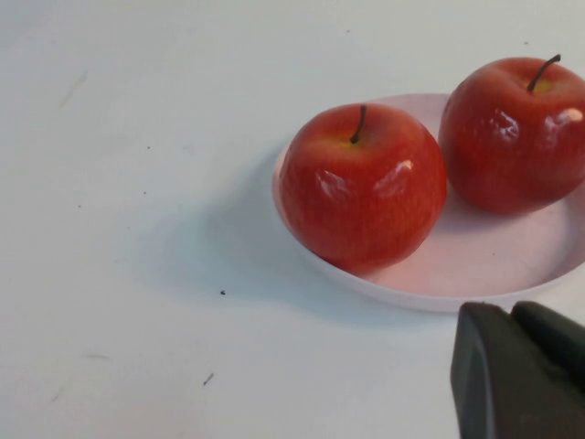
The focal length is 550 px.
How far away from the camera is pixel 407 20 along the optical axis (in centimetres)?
51.9

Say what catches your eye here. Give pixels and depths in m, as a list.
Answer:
- pink plate (475,273): 0.283 m

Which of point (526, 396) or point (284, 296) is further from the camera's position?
point (284, 296)

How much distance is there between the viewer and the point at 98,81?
47.3 centimetres

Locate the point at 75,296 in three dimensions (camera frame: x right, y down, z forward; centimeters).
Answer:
(-11.3, 3.4, 29.5)

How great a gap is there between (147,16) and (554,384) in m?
0.582

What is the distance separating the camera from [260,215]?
0.331m

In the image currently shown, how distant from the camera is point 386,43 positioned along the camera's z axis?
0.487 m

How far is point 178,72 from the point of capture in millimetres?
475

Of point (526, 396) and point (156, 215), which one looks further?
point (156, 215)

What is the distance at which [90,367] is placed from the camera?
0.262 meters

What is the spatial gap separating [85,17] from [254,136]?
308mm

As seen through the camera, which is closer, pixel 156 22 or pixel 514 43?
pixel 514 43

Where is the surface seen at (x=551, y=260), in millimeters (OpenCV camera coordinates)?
(134, 14, 286)

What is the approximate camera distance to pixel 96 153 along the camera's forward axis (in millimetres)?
394

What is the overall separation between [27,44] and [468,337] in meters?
0.563

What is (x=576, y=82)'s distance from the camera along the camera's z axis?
0.268m

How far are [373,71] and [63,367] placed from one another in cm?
32.1
